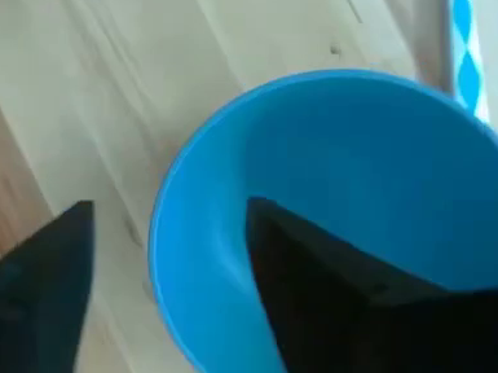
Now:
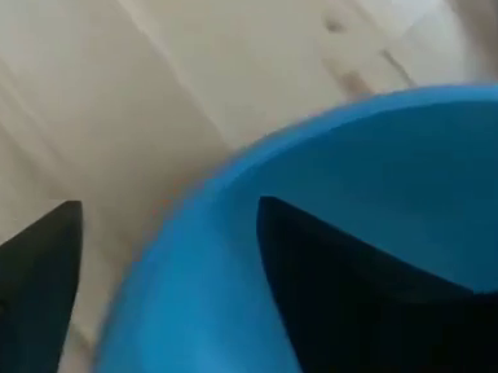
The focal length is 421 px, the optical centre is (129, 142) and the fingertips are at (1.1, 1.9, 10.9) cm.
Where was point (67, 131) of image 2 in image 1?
[155, 87]
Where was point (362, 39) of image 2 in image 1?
[352, 62]
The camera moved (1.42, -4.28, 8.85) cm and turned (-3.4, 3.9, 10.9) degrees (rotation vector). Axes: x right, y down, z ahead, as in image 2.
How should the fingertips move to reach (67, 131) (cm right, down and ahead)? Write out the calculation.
Same point in image 1: (155, 87)
Lens distortion: small
With the camera's turn undone = (155, 87) rotated by (3.4, -3.9, -10.9) degrees = (113, 60)
Parallax in y = 60 - 131 = -71 px
Pixels from centre = 60 - 142 = -82 px
Depth = (focal length * move down - pixels from centre * move ahead) / parallax = (421 * (-4.28) - (-82) * 8.85) / (-71) = (-1801.88 - (-725.7)) / (-71) = -1076.18 / (-71) = 15.2 cm
Right of the camera = (x - centre x) * depth / focal length = (67 - 129) * 15.2 / 421 = -2.2 cm
Down from the camera = (y - centre y) * depth / focal length = (131 - 142) * 15.2 / 421 = -0.4 cm
Offset = (right, down, depth) - fingertips = (-2.2, -0.4, 15.2) - (1.1, 1.9, 10.9) = (-3.3, -2.3, 4.3) cm
Between the fingers? no
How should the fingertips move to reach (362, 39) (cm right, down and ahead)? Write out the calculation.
Same point in image 1: (352, 62)
Lens distortion: small
With the camera's turn undone = (352, 62) rotated by (3.4, -3.9, -10.9) degrees = (299, 1)
Parallax in x = 299 - 362 = -63 px
Pixels from centre = 299 - 129 = 170 px
Depth = (focal length * move right - pixels from centre * move ahead) / parallax = (421 * 1.42 - 170 * 8.85) / (-63) = (597.82 - 1504.5) / (-63) = -906.68 / (-63) = 14.4 cm
Right of the camera = (x - centre x) * depth / focal length = (362 - 129) * 14.4 / 421 = 8.0 cm
Down from the camera = (y - centre y) * depth / focal length = (39 - 142) * 14.4 / 421 = -3.5 cm
Offset = (right, down, depth) - fingertips = (8.0, -3.5, 14.4) - (1.1, 1.9, 10.9) = (6.9, -5.4, 3.5) cm
Between the fingers? no
